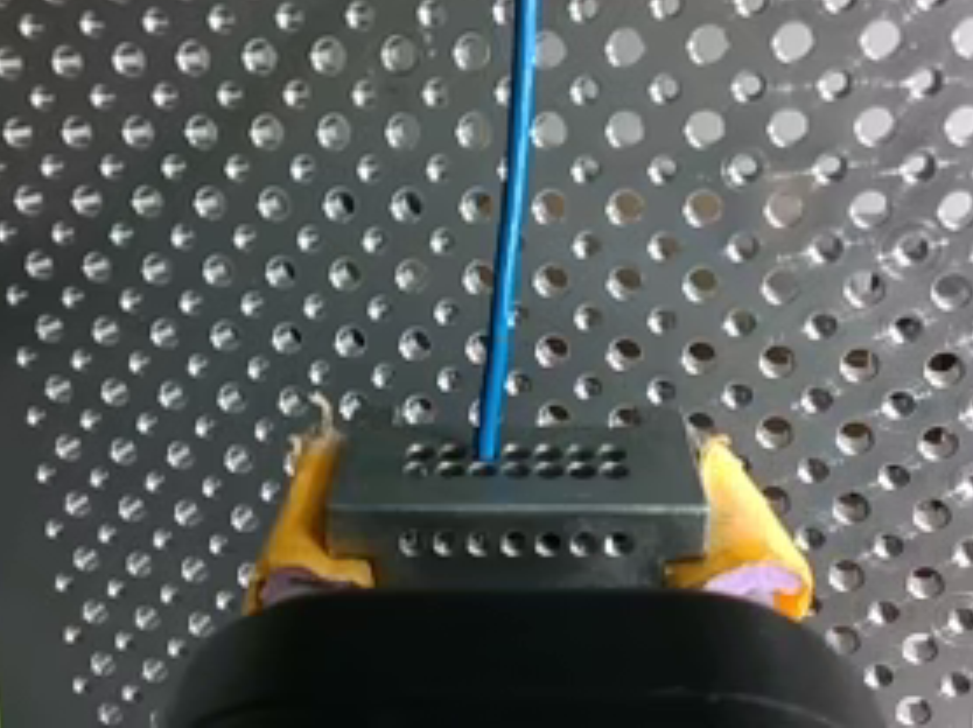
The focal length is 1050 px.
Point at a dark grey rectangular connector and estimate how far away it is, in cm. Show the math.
Location: (568, 516)
Endpoints: (330, 502), (705, 502)
Span in the image = 705 - 330 = 375 px
Real span ≈ 3.9 cm
Depth = focal length × real span / span in the image = 1050 × 3.9 / 375 = 10.9 cm
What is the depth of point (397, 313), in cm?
29.9
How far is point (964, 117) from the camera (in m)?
0.250
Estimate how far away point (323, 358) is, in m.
0.309
